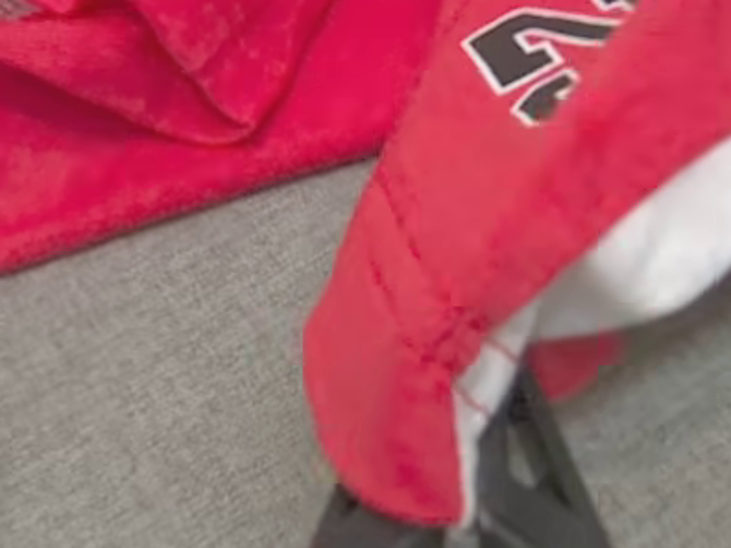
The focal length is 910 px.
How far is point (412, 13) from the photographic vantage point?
0.565ft

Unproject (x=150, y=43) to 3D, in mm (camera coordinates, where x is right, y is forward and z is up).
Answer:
(-35, 157, 38)

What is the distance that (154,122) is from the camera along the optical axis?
163 mm

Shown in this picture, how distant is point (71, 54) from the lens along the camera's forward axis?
6.04 inches

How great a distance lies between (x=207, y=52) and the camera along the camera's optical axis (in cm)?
15.8

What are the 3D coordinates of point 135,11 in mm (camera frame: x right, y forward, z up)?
(-38, 155, 43)

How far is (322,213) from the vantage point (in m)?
0.168

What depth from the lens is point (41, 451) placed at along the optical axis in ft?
0.515

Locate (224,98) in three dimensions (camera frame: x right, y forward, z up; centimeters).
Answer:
(-2.4, 16.1, 3.0)

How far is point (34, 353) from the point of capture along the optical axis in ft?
0.540

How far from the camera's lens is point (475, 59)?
135 millimetres

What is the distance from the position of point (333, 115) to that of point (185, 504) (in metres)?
0.071

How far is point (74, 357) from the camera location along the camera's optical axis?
163 millimetres

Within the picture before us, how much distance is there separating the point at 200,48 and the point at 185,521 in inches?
2.99
